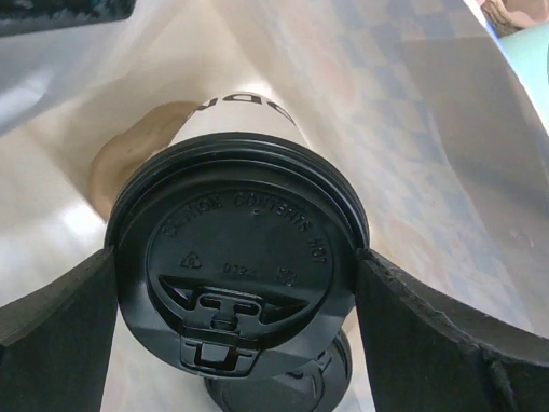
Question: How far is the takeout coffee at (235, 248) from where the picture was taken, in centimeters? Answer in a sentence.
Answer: The takeout coffee at (235, 248) has a depth from the camera of 14.5 cm.

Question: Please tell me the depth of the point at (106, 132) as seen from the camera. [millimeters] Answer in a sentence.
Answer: In camera coordinates, the point at (106, 132) has a depth of 290 mm.

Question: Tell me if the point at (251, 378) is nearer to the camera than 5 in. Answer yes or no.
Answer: No

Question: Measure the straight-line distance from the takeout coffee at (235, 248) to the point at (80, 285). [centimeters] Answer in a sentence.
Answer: A straight line from the takeout coffee at (235, 248) to the point at (80, 285) would be 5.1 cm long.

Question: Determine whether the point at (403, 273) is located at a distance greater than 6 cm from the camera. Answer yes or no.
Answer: Yes

